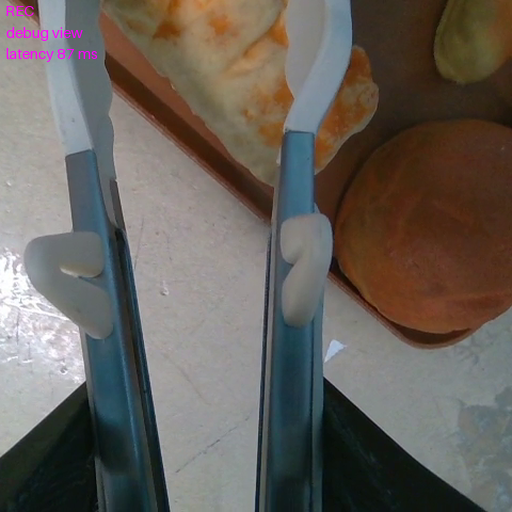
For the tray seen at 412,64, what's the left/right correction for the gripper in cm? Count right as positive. 9.0
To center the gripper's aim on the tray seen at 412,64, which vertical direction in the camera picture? up
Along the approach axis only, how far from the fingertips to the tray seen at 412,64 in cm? 13.1
